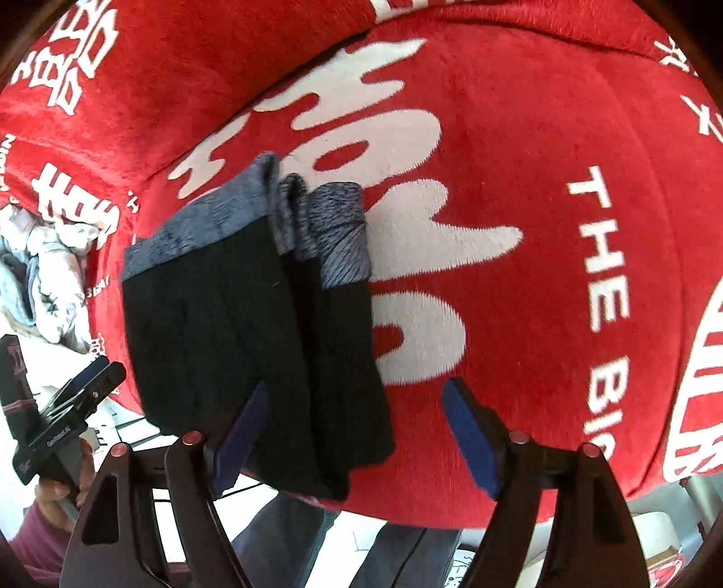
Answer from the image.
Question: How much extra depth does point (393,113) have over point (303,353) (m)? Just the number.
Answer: 0.042

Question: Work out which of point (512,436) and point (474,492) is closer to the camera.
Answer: point (512,436)

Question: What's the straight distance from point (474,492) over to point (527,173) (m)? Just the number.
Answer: 0.230

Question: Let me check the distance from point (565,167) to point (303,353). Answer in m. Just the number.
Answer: 0.199

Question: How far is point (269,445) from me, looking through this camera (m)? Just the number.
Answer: 0.138

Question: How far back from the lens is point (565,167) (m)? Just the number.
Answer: 0.127

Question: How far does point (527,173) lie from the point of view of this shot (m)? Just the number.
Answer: 0.138

